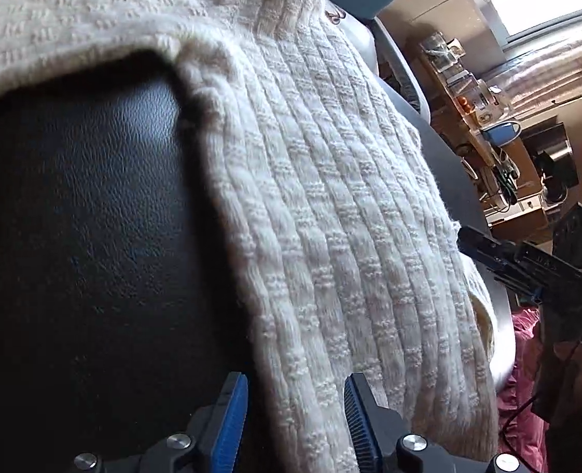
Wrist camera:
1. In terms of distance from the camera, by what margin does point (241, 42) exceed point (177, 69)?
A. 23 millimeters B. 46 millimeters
B.
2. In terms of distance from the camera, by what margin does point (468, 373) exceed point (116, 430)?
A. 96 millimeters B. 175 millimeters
A.
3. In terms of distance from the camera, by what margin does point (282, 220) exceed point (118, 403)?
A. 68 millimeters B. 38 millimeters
A.
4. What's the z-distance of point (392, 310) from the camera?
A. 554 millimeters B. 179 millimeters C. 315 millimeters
B.
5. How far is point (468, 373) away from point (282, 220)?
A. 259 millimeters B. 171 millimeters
B.
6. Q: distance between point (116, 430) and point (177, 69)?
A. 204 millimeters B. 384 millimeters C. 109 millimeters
A.
